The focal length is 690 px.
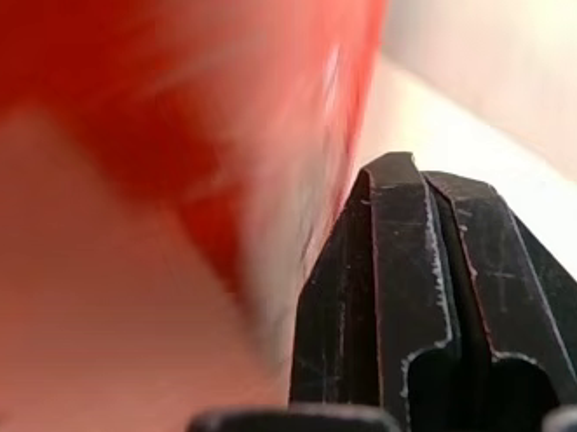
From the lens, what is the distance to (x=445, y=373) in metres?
0.065

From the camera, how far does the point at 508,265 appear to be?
71 millimetres

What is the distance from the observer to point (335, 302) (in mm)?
72

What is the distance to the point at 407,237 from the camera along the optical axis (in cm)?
7.5

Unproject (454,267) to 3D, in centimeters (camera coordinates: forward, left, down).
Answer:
(7.3, -1.8, 0.5)

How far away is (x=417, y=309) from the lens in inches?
2.62

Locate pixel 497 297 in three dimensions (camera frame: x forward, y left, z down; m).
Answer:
(0.068, -0.021, 0.008)

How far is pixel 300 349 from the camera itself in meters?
0.069

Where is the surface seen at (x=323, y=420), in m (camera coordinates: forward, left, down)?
(0.057, -0.003, 0.016)

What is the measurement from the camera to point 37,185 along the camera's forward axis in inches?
4.04

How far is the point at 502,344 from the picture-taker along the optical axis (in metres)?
0.064

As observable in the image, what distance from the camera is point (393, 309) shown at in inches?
2.63
